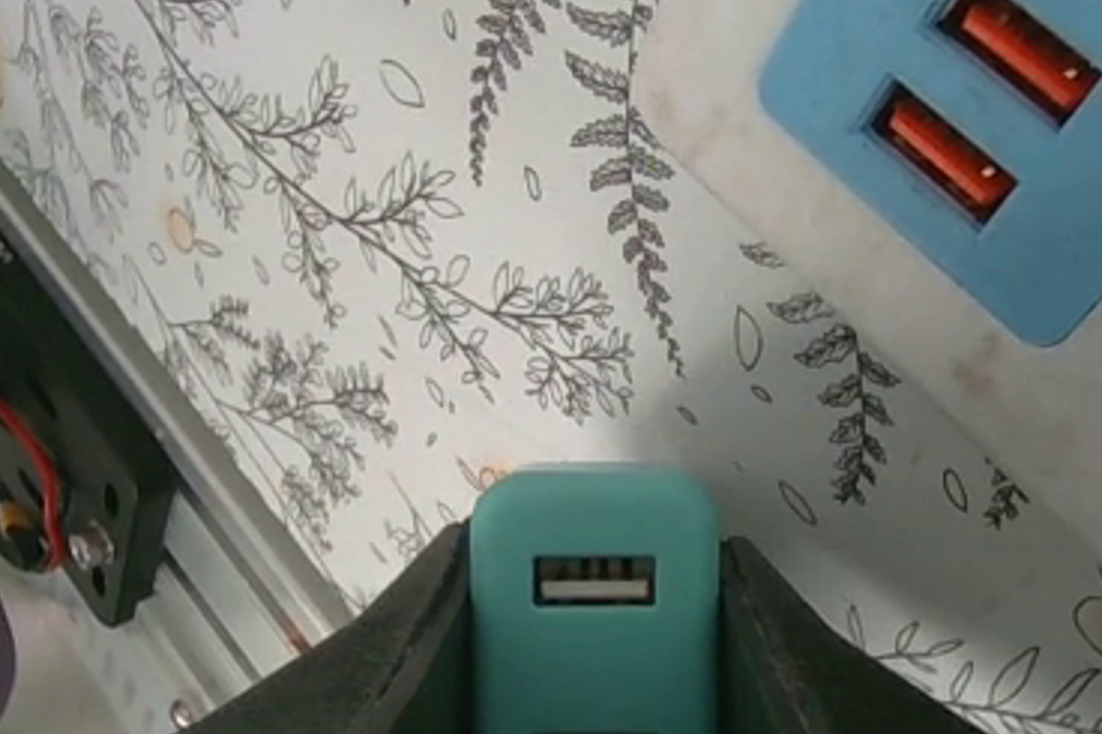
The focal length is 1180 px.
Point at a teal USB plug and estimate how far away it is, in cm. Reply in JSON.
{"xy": [591, 558], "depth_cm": 12.2}
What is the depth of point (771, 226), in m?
0.10
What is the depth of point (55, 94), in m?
0.26
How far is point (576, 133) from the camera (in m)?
0.16
